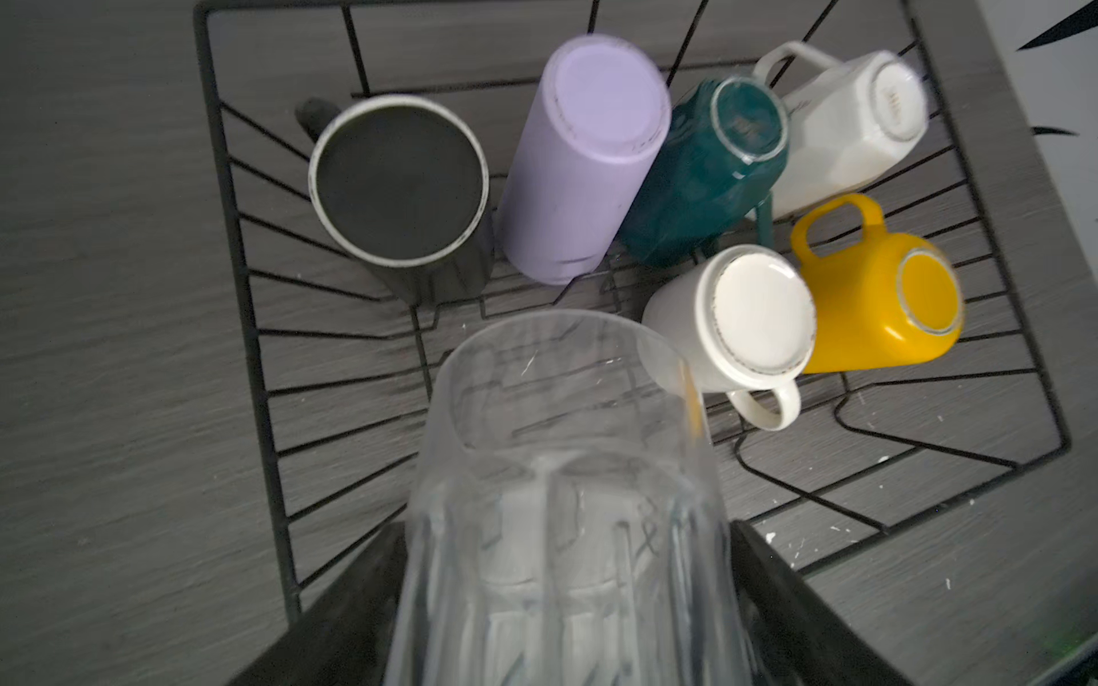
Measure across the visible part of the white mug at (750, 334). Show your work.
True span ~ 9.7 cm
Opposite edges: (695, 268), (799, 393)
Span in pixels = sqrt((799 - 695)**2 + (393 - 268)**2) = 163 px
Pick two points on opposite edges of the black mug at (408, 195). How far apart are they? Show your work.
True span ~ 7.7 cm
Opposite edges: (316, 211), (488, 182)
Span in pixels = sqrt((488 - 316)**2 + (211 - 182)**2) = 174 px
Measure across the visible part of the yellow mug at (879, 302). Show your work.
True span ~ 10.7 cm
Opposite edges: (869, 198), (886, 366)
Span in pixels = sqrt((886 - 869)**2 + (366 - 198)**2) = 169 px
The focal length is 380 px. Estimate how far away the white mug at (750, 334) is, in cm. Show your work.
Distance = focal length * true span / span in pixels = 380 * 9.7 / 163 = 22.6 cm
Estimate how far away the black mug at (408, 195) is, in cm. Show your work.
Distance = focal length * true span / span in pixels = 380 * 7.7 / 174 = 16.8 cm
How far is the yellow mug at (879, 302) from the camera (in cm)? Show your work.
Distance = focal length * true span / span in pixels = 380 * 10.7 / 169 = 24.1 cm
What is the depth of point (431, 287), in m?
0.21
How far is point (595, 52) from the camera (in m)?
0.17
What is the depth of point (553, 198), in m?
0.20
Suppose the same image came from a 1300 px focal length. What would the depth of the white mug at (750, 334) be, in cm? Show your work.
Distance = focal length * true span / span in pixels = 1300 * 9.7 / 163 = 77.4 cm
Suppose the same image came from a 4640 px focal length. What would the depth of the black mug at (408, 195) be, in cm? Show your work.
Distance = focal length * true span / span in pixels = 4640 * 7.7 / 174 = 205.3 cm
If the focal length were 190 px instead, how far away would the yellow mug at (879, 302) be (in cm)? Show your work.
Distance = focal length * true span / span in pixels = 190 * 10.7 / 169 = 12.0 cm
